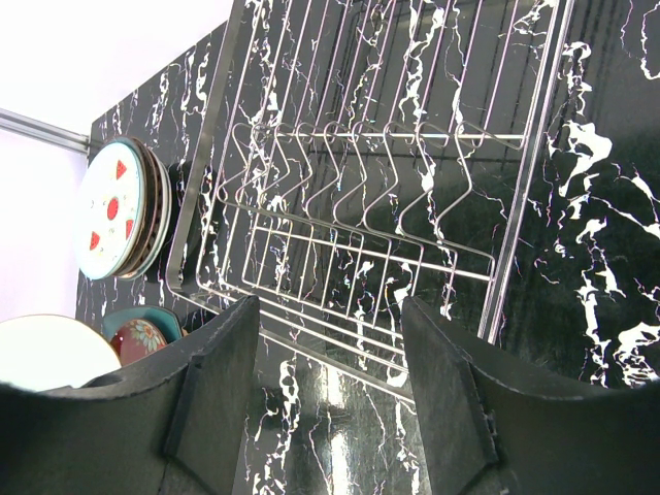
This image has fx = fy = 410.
Between the spot at (264, 315) and the spot at (408, 57), which is further from where the shot was taken?
=> The spot at (264, 315)
Between the spot at (126, 339) and the spot at (563, 162), which is further from where the shot was taken?
=> The spot at (126, 339)
Between the spot at (309, 32) and the spot at (504, 18), which is further from where the shot was taken?
=> The spot at (309, 32)
Need depth of the spot at (88, 344) from the camera.
=> 0.45 m
